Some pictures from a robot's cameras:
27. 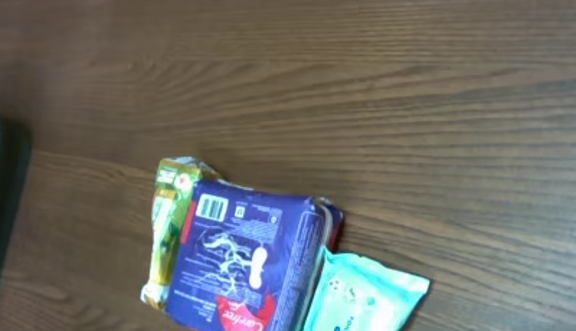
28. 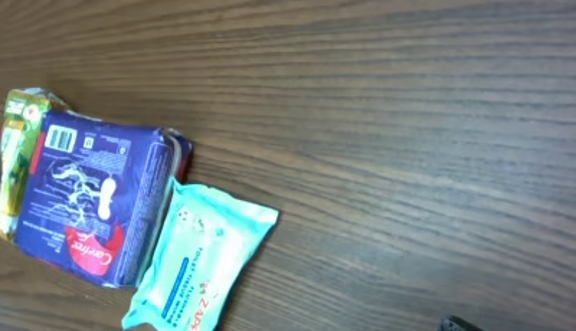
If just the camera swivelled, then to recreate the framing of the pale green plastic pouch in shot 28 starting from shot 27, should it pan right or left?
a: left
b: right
b: right
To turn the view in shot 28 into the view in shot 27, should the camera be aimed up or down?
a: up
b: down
a: up
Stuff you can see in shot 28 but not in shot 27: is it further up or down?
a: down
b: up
a: down
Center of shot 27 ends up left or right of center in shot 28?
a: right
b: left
b: left
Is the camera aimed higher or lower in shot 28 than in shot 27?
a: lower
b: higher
a: lower
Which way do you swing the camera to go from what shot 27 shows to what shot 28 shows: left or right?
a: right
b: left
a: right
